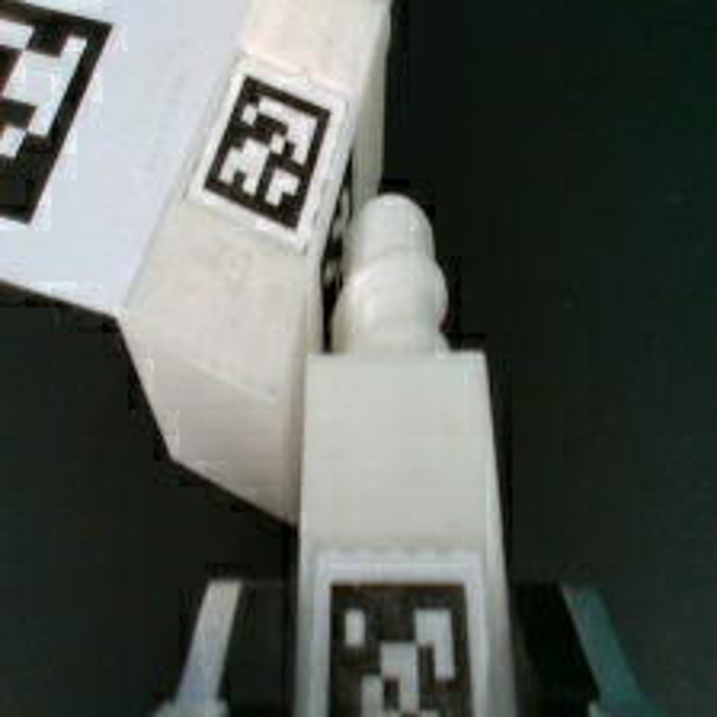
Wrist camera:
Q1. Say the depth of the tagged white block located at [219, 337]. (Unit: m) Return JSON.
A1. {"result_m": 0.085}

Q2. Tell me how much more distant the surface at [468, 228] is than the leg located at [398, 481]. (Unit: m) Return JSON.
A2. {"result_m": 0.060}

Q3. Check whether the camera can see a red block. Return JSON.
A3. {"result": false}

